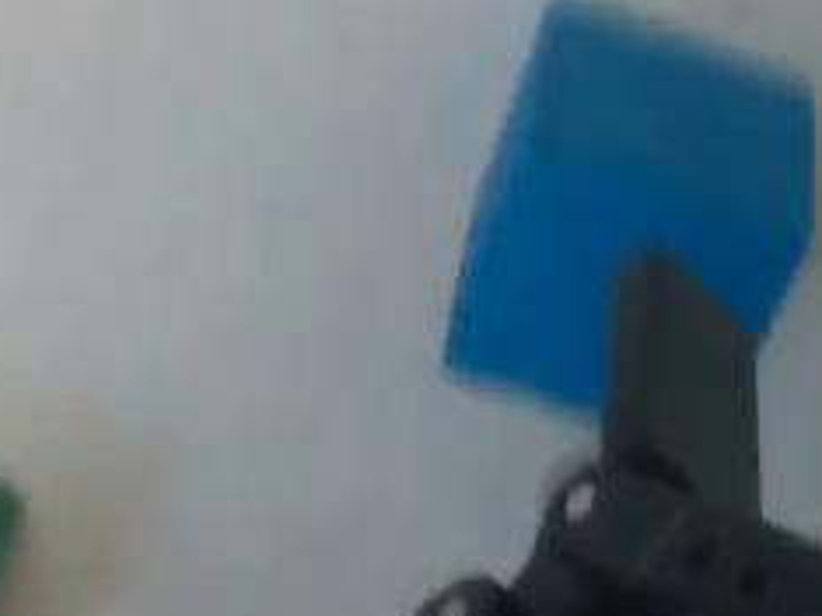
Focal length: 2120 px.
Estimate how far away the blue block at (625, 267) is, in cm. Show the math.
Physical size ≈ 6.8 cm
Edge pixels: (576, 406), (706, 44)
Size in the image = √((706 − 576)² + (406 − 44)²) = 385 px
Distance from the camera = focal length × physical size / size in the image = 2120 × 6.8 / 385 = 37.4 cm
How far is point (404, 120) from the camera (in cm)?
38.9
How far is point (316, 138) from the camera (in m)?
0.39
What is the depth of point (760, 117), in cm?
36.6
